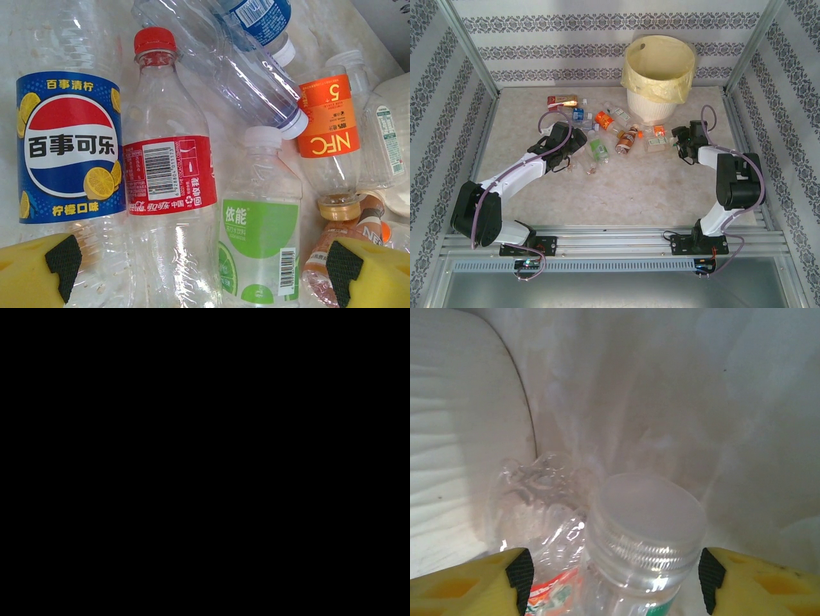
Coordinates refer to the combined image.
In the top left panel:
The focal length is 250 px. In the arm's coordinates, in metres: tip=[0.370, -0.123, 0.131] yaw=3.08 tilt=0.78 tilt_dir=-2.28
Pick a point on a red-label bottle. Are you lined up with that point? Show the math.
Red-label bottle: pixel (168, 173)
Where the gripper would land if lowered vertically: (144, 225)
Gap right in the image ≈ 0.009 m
Gap up in the image ≈ 0.032 m
Image right, in the arm's axes = (cos(yaw), sin(yaw)) = (cos(3.08), sin(3.08)) = (-0.998, 0.062)
Image up, in the arm's axes = (-sin(yaw), cos(yaw)) = (-0.062, -0.998)
Move = gap right · image right + gap up · image up = 0.009 · (-0.998, 0.062) + 0.032 · (-0.062, -0.998) = (-0.011, -0.031) m
New position = tip + move = (0.370, -0.123) + (-0.011, -0.031) = (0.359, -0.154) m
Distance to move = √((-0.011)² + (-0.031)²) = 0.033 m
Lined up (within 0.02 m)? 0.033 ≥ 0.02, so no
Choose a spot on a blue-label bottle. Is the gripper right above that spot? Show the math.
Blue-label bottle: pixel (70, 151)
Where the gripper would land if lowered vertically: (144, 225)
Gap right in the image ≈ -0.044 m
Gap up in the image ≈ 0.041 m
Image right, in the arm's axes = (cos(yaw), sin(yaw)) = (cos(3.08), sin(3.08)) = (-0.998, 0.062)
Image up, in the arm's axes = (-sin(yaw), cos(yaw)) = (-0.062, -0.998)
Move = gap right · image right + gap up · image up = -0.044 · (-0.998, 0.062) + 0.041 · (-0.062, -0.998) = (0.041, -0.044) m
New position = tip + move = (0.370, -0.123) + (0.041, -0.044) = (0.411, -0.167) m
Distance to move = √(0.041² + (-0.044)²) = 0.060 m
Lined up (within 0.02 m)? 0.060 ≥ 0.02, so no
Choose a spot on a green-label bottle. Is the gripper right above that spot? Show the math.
Green-label bottle: pixel (259, 237)
Where the gripper would land if lowered vertically: (144, 225)
Gap right in the image ≈ 0.086 m
Gap up in the image ≈ -0.013 m
Image right, in the arm's axes = (cos(yaw), sin(yaw)) = (cos(3.08), sin(3.08)) = (-0.998, 0.062)
Image up, in the arm's axes = (-sin(yaw), cos(yaw)) = (-0.062, -0.998)
Move = gap right · image right + gap up · image up = 0.086 · (-0.998, 0.062) + (-0.013) · (-0.062, -0.998) = (-0.085, 0.018) m
New position = tip + move = (0.370, -0.123) + (-0.085, 0.018) = (0.285, -0.105) m
Distance to move = √((-0.085)² + 0.018²) = 0.087 m
Lined up (within 0.02 m)? 0.087 ≥ 0.02, so no
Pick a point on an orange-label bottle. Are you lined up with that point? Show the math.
Orange-label bottle: pixel (326, 122)
Where the gripper would land if lowered vertically: (144, 225)
Gap right in the image ≈ 0.174 m
Gap up in the image ≈ 0.089 m
Image right, in the arm's axes = (cos(yaw), sin(yaw)) = (cos(3.08), sin(3.08)) = (-0.998, 0.062)
Image up, in the arm's axes = (-sin(yaw), cos(yaw)) = (-0.062, -0.998)
Move = gap right · image right + gap up · image up = 0.174 · (-0.998, 0.062) + 0.089 · (-0.062, -0.998) = (-0.179, -0.078) m
New position = tip + move = (0.370, -0.123) + (-0.179, -0.078) = (0.191, -0.201) m
Distance to move = √((-0.179)² + (-0.078)²) = 0.195 m
Lined up (within 0.02 m)? 0.195 ≥ 0.02, so no
